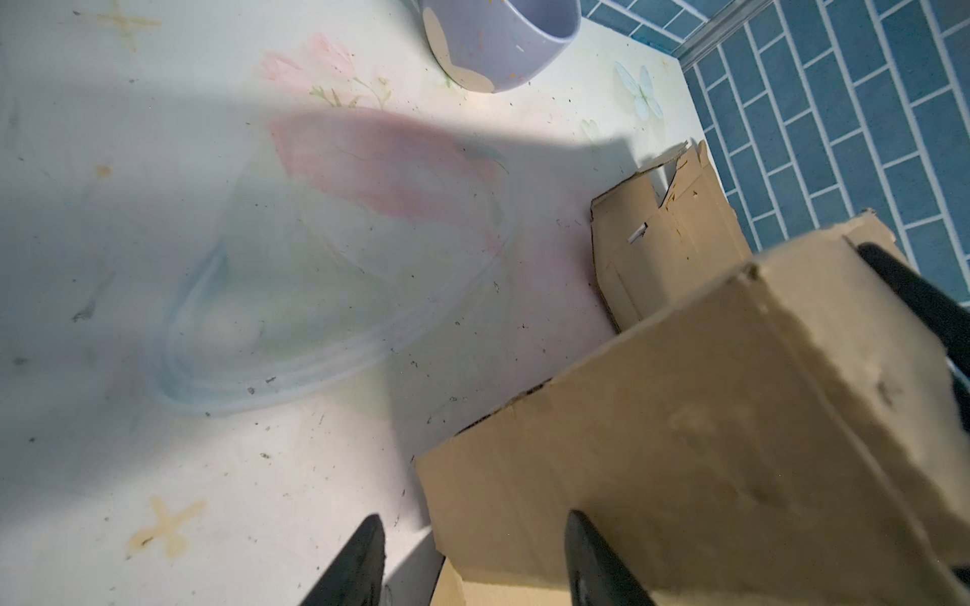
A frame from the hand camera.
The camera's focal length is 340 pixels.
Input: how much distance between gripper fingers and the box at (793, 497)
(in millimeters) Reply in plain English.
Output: Looks like 71 millimeters.
